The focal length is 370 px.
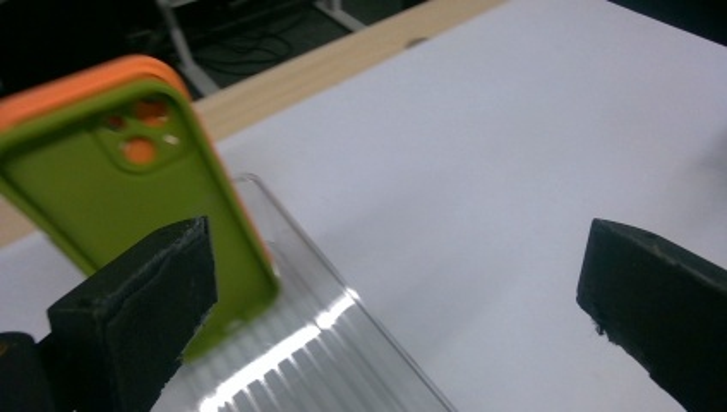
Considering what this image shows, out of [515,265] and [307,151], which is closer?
[515,265]

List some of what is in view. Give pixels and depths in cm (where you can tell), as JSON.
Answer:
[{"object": "green phone case", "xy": [129, 201], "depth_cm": 17.2}, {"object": "clear ribbed rack", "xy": [331, 356]}, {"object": "orange case", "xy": [81, 88], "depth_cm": 14.6}]

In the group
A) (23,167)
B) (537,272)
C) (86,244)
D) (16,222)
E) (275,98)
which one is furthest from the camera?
(275,98)

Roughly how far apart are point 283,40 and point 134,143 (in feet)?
5.680

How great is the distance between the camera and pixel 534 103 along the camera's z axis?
1.232 feet

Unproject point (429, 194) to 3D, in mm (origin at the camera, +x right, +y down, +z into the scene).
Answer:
(54, -9, 309)

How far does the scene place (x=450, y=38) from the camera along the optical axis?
17.44 inches

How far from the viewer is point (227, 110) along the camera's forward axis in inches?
15.98

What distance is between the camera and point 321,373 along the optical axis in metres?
0.228

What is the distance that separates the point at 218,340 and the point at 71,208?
4.77 inches

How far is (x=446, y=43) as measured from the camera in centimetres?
43.7

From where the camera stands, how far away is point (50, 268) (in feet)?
0.885

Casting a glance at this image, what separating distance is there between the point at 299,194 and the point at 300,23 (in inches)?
68.49

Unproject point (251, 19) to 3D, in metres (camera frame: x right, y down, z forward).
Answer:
(-0.548, -0.909, 1.807)

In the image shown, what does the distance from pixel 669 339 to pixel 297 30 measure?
193.3cm

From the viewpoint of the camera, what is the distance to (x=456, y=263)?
272 millimetres

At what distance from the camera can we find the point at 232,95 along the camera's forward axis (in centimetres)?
42.1
